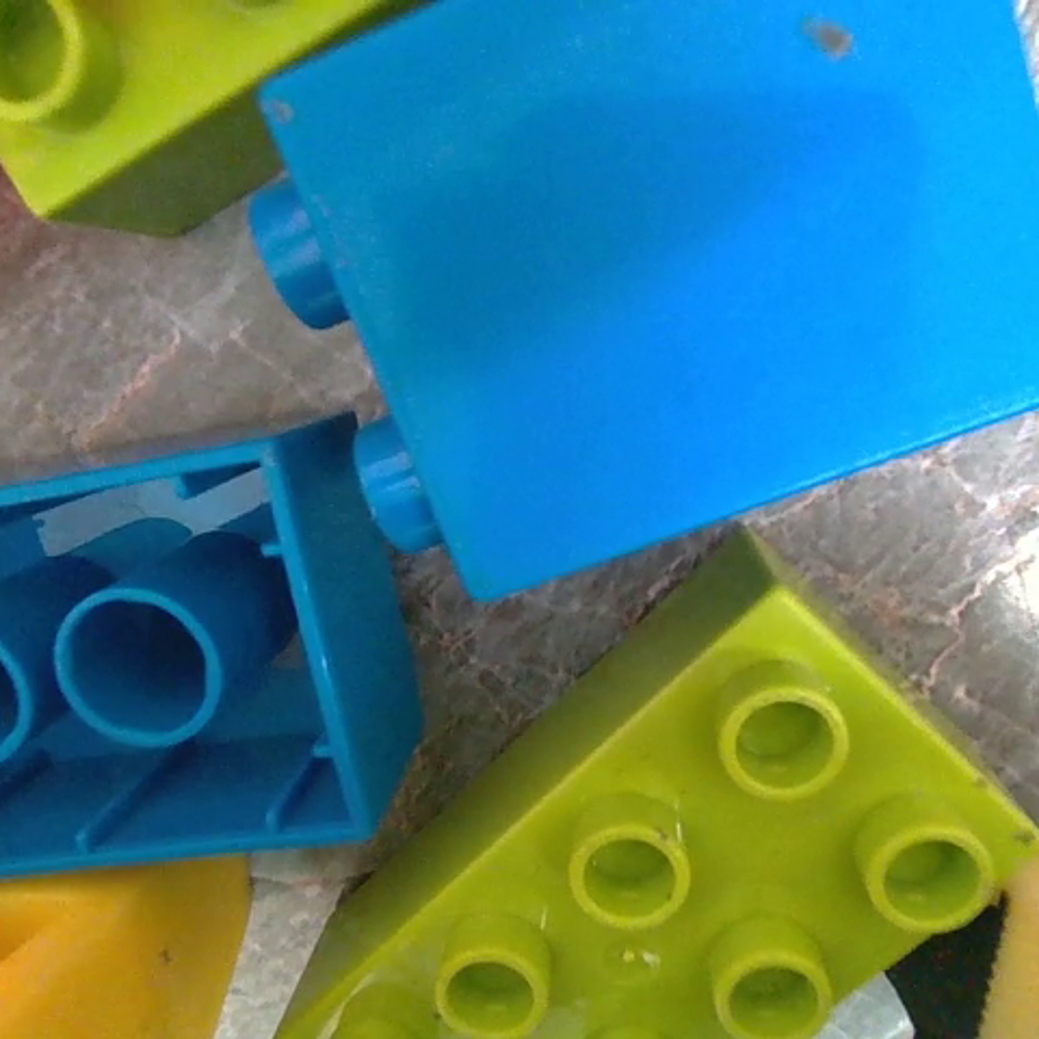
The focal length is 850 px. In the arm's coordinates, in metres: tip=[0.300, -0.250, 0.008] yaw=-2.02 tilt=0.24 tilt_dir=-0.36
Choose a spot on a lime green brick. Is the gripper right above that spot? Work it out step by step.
Lime green brick: at (689, 862)
Where the gripper would land: (576, 836)
Gap right in the picture ≈ 0.010 m
Gap up in the picture ≈ 0.011 m, after correcting for the viewing angle (in raw pixels, the point is below the landing spot)
Picture right, in the arm's axes = (cos(yaw), sin(yaw)) = (cos(-2.02), sin(-2.02)) = (-0.434, -0.901)
Picture up, in the arm's axes = (-sin(yaw), cos(yaw)) = (0.901, -0.434)
Move = gap right * picture right + gap up * picture up = 0.010 * (-0.434, -0.901) + 0.011 * (0.901, -0.434) = (0.006, -0.014) m
Target = tip + move = (0.300, -0.250) + (0.006, -0.014) = (0.306, -0.264) m
Distance to move = sqrt(0.006^2 + (-0.014)^2) = 0.015 m
Lined up (within 0.02 m)? 0.015 < 0.02, so yes
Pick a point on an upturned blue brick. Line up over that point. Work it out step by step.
Upturned blue brick: at (100, 672)
Where the gripper would land: (576, 836)
Gap right in the picture ≈ -0.039 m
Gap up in the picture ≈ 0.027 m
Picture right, in the arm's axes = (cos(yaw), sin(yaw)) = (cos(-2.02), sin(-2.02)) = (-0.434, -0.901)
Picture up, in the arm's axes = (-sin(yaw), cos(yaw)) = (0.901, -0.434)
Move = gap right * picture right + gap up * picture up = -0.039 * (-0.434, -0.901) + 0.027 * (0.901, -0.434) = (0.041, 0.023) m
Target = tip + move = (0.300, -0.250) + (0.041, 0.023) = (0.341, -0.227) m
Distance to move = sqrt(0.041^2 + 0.023^2) = 0.047 m
Already lined up (within 0.02 m)? 0.047 >= 0.02, so no
